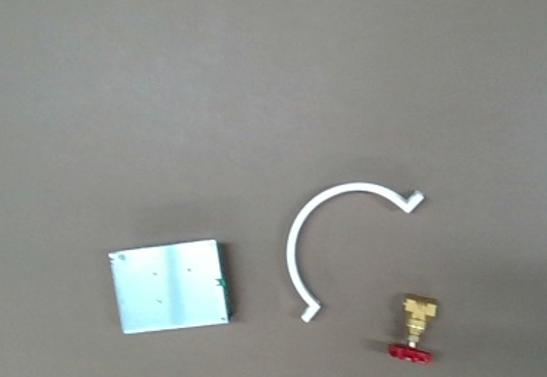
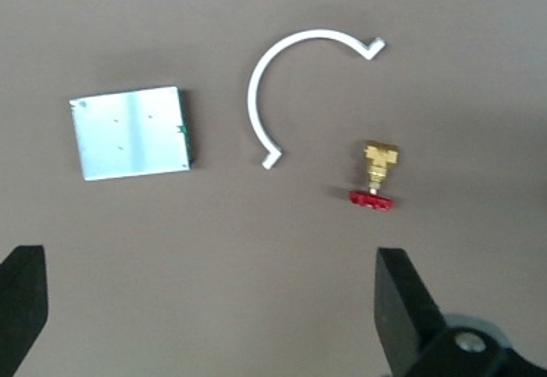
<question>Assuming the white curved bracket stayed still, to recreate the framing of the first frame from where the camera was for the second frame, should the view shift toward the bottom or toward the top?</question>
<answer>toward the top</answer>
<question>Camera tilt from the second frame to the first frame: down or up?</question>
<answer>up</answer>
